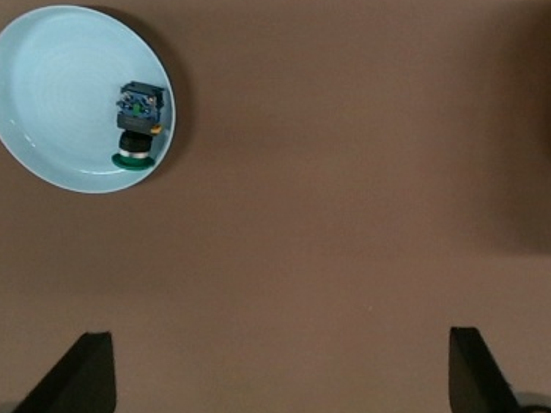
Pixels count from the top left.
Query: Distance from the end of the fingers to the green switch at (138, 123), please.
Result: 15.6 in.
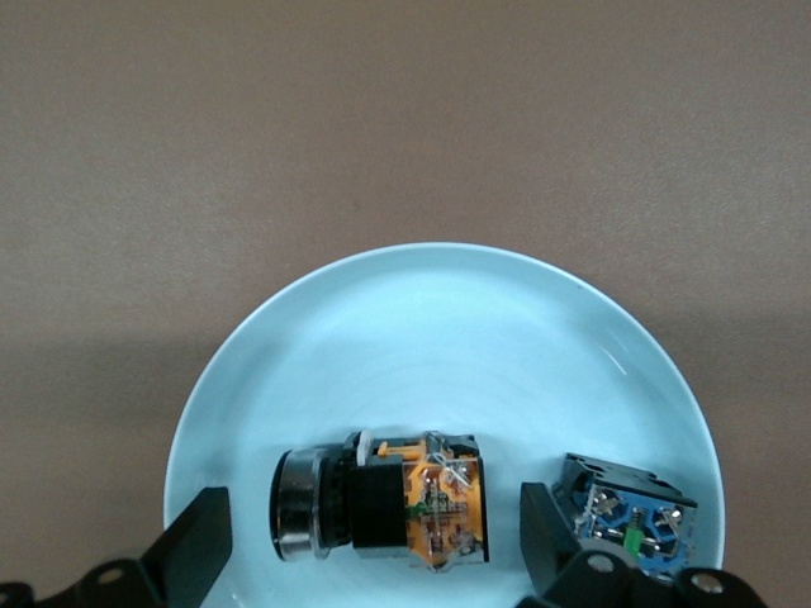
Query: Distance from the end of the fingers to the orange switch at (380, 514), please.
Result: 0.5 in.
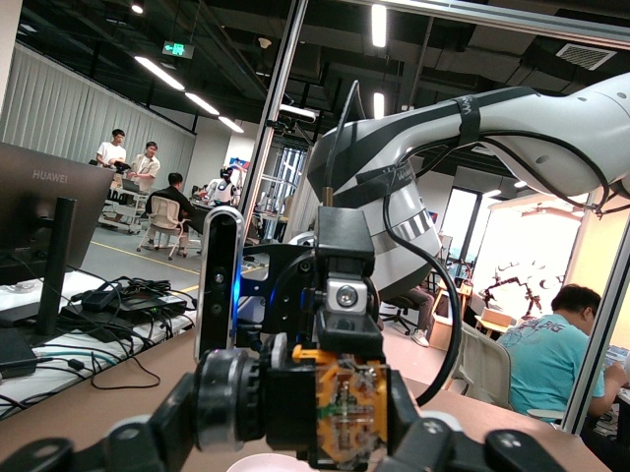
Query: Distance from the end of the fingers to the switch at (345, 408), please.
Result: 1.5 in.
